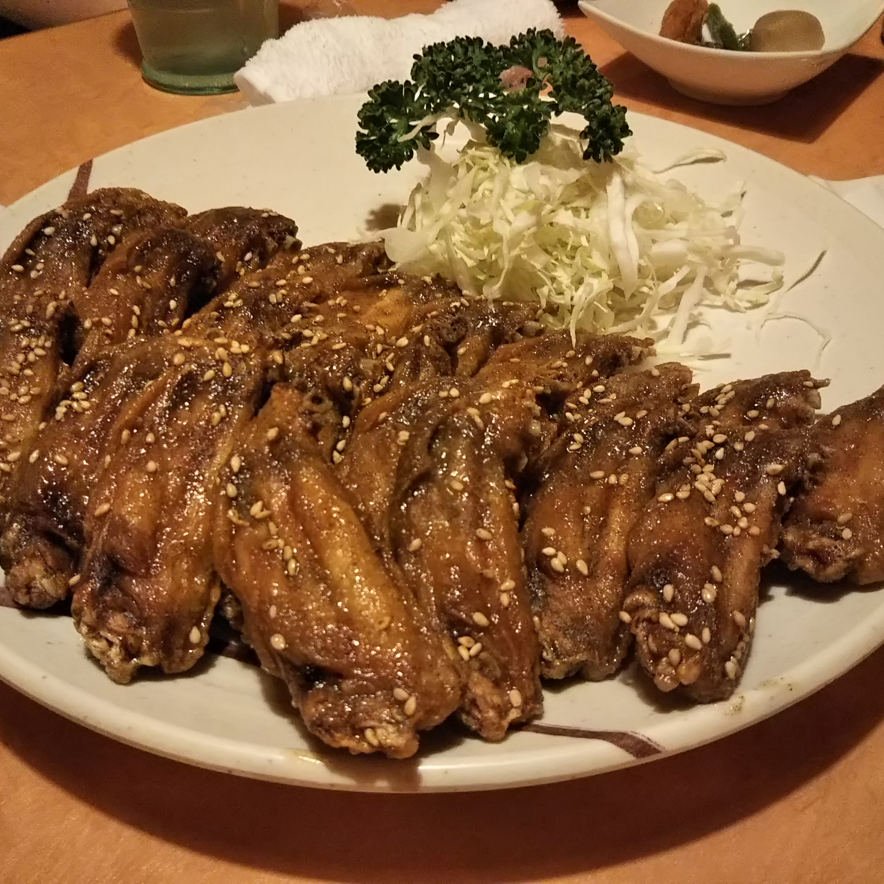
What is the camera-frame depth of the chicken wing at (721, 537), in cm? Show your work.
Edge pixels: (753, 378), (662, 690)
Physical span across the view ≈ 7.4 cm
Span in pixels = √((753 − 662)² + (690 − 378)²) = 325 px
Focal length ≈ 1020 px
Depth = focal length × physical span / span in pixels = 1020 × 7.4 / 325 = 23.2 cm
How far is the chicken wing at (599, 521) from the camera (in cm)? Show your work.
Edge pixels: (633, 371), (549, 678)
Physical span across the view ≈ 7.4 cm
Span in pixels = √((633 − 549)² + (678 − 371)²) = 318 px
Depth = focal length × physical span / span in pixels = 1020 × 7.4 / 318 = 23.7 cm
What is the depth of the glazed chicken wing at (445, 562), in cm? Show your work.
Edge pixels: (476, 376), (481, 736)
Physical span across the view ≈ 7.9 cm
Span in pixels = √((481 − 476)² + (736 − 376)²) = 360 px
Depth = focal length × physical span / span in pixels = 1020 × 7.9 / 360 = 22.4 cm
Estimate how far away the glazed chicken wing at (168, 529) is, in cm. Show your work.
Edge pixels: (201, 339), (129, 679)
Physical span across the view ≈ 8.0 cm
Span in pixels = √((201 − 129)² + (679 − 339)²) = 348 px
Depth = focal length × physical span / span in pixels = 1020 × 8.0 / 348 = 23.4 cm
